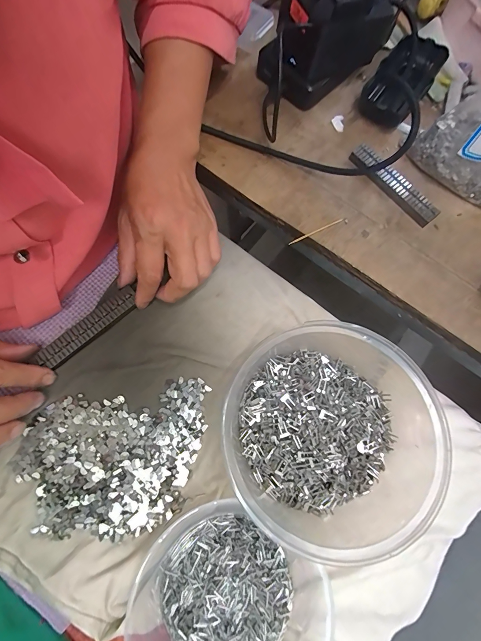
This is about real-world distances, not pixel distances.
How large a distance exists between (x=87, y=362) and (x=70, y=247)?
3.67 inches

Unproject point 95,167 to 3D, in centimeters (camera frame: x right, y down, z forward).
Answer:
(-9.5, -10.1, 20.9)

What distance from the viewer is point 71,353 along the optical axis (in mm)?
260

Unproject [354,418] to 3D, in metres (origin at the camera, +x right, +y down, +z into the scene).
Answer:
(0.081, 0.070, 0.225)

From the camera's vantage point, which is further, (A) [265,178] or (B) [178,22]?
(A) [265,178]

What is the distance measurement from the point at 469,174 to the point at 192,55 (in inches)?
10.33

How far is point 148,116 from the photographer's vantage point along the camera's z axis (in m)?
0.24

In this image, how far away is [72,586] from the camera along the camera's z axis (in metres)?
0.21

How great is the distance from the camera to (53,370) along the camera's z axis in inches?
10.01

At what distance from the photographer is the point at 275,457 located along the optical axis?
0.707 ft

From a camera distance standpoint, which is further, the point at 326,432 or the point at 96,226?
the point at 96,226

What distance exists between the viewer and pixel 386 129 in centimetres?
32.0

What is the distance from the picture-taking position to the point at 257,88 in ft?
1.08

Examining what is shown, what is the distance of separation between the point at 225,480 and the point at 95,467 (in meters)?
0.10

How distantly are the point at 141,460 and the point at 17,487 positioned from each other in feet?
0.29

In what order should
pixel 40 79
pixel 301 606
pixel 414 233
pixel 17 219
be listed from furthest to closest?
pixel 414 233
pixel 301 606
pixel 17 219
pixel 40 79

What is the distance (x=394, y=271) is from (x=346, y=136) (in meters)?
0.15

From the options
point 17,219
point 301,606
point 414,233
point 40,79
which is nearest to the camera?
point 40,79

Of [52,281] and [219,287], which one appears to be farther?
[219,287]

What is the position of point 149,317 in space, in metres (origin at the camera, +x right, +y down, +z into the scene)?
(-0.080, -0.003, 0.281)

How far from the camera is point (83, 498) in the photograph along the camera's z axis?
232 mm

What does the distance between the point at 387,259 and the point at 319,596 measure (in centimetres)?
27.3

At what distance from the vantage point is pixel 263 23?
1.084ft
